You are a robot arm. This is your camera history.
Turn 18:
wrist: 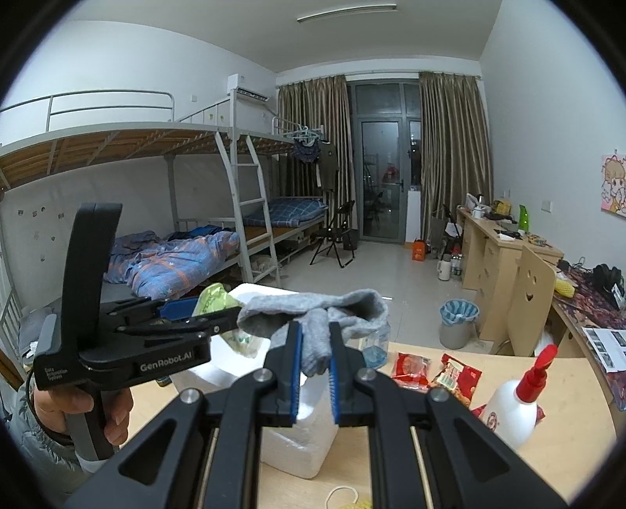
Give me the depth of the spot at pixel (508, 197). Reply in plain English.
The range from the camera to the spot at pixel (508, 197) is 6.4ft.
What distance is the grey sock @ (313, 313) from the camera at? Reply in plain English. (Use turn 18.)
As far as I can tell, the grey sock @ (313, 313) is 0.4ft from the camera.
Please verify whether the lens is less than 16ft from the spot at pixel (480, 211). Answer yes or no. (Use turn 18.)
Yes
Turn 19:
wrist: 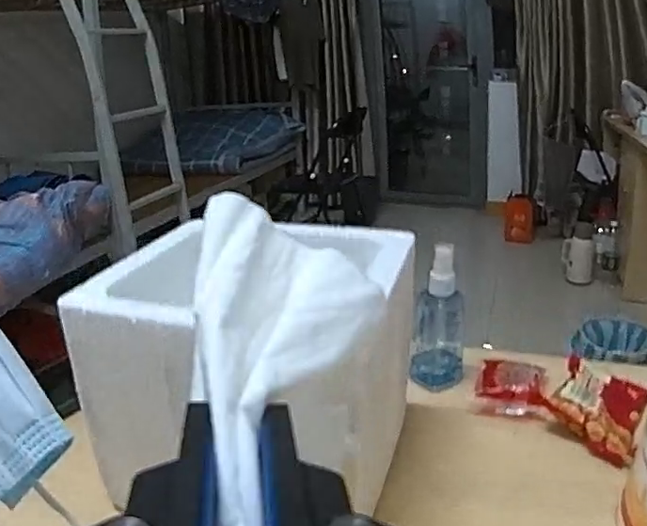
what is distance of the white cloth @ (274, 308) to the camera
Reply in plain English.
The white cloth @ (274, 308) is at a depth of 0.5ft.
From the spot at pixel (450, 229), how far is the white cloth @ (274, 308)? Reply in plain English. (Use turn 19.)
The spot at pixel (450, 229) and the white cloth @ (274, 308) are 11.2ft apart.
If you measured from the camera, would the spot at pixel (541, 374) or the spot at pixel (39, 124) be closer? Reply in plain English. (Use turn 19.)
Between the spot at pixel (541, 374) and the spot at pixel (39, 124), the one more in the foreground is the spot at pixel (541, 374).
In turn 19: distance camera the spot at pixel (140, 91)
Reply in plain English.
The z-distance from the camera to the spot at pixel (140, 91) is 11.3ft.
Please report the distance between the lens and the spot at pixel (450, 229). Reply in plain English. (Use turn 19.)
The spot at pixel (450, 229) is at a depth of 11.3ft.
